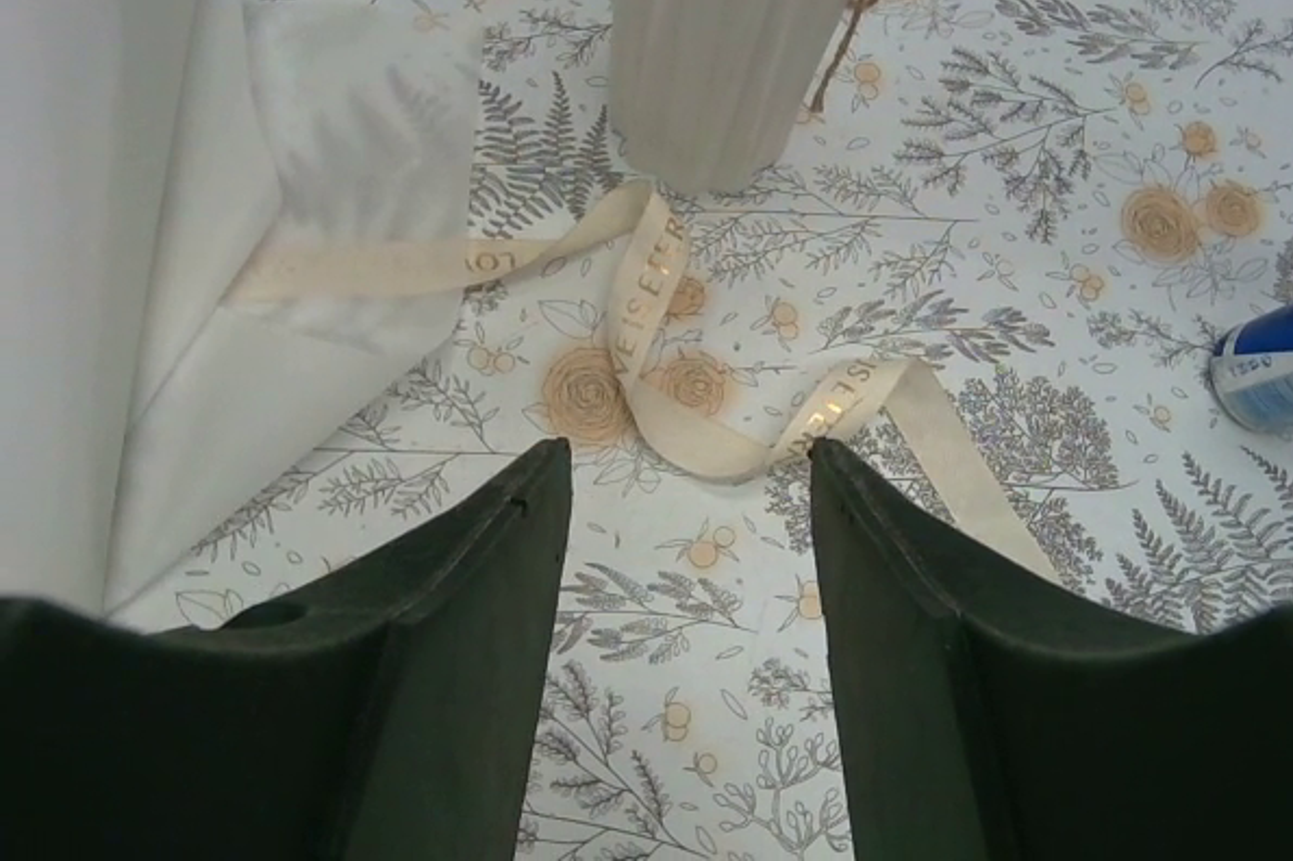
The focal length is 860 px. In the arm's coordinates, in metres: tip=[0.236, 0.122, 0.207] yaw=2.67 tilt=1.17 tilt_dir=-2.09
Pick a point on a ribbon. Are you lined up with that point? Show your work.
Ribbon: at (692, 442)
Going straight down, the gripper lands at: (641, 542)
Offset right in the image ≈ 0.019 m
Offset up in the image ≈ 0.040 m
Image right, in the arm's axes = (cos(yaw), sin(yaw)) = (cos(2.67), sin(2.67)) = (-0.891, 0.454)
Image up, in the arm's axes = (-sin(yaw), cos(yaw)) = (-0.454, -0.891)
Move = offset right · image right + offset up · image up = 0.019 · (-0.891, 0.454) + 0.040 · (-0.454, -0.891) = (-0.035, -0.027) m
Goal = tip + move = (0.236, 0.122) + (-0.035, -0.027) = (0.201, 0.095) m
Distance to move = √((-0.035)² + (-0.027)²) = 0.044 m
Lined up (within 0.02 m)? 0.044 ≥ 0.02, so no
